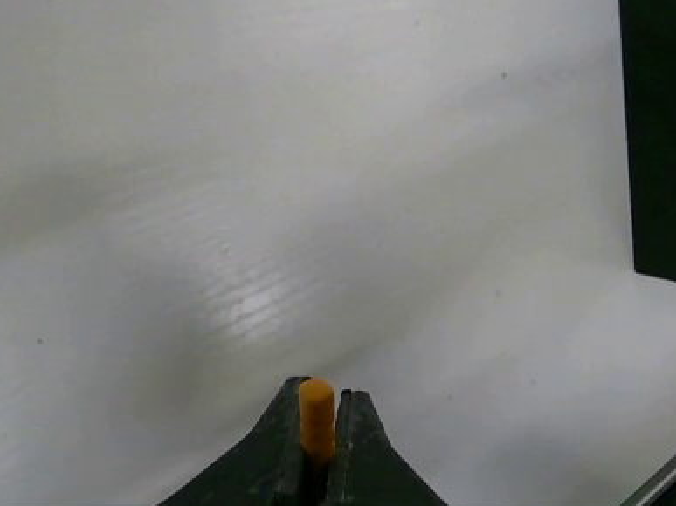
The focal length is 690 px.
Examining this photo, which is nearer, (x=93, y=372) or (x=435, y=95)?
(x=93, y=372)

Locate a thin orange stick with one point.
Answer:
(317, 416)

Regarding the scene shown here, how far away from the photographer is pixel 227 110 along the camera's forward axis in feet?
0.718

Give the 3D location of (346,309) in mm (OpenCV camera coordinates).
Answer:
(3, 22, 261)

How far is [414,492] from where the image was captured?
8.5 centimetres

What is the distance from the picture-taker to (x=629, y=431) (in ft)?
1.358

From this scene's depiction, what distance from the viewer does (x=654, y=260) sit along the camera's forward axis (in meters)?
0.365

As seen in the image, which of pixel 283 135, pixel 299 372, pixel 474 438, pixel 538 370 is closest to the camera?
pixel 283 135

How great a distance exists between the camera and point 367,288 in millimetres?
265

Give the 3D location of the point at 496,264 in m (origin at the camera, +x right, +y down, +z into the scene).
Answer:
(0.071, 0.005, 0.308)

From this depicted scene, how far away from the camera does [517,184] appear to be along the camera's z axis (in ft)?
1.006

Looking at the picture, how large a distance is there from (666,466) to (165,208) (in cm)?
40.5

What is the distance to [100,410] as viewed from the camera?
0.688ft

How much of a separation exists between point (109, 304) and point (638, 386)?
332 mm

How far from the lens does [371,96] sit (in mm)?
251

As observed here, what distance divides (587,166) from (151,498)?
9.76 inches

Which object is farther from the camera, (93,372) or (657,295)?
(657,295)

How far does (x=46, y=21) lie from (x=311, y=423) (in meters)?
0.132
